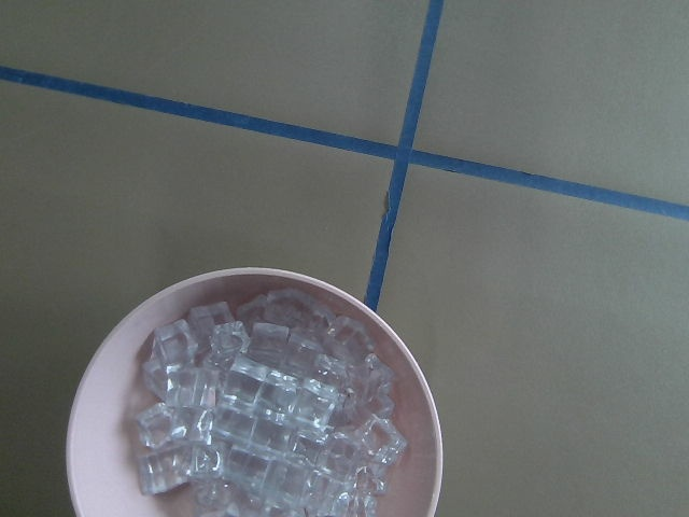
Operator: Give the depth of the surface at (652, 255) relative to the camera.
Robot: about 35.9 cm
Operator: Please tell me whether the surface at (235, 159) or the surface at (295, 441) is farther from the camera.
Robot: the surface at (235, 159)
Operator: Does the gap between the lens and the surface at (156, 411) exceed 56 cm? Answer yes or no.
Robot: no
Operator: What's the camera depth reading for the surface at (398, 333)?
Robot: about 36.1 cm
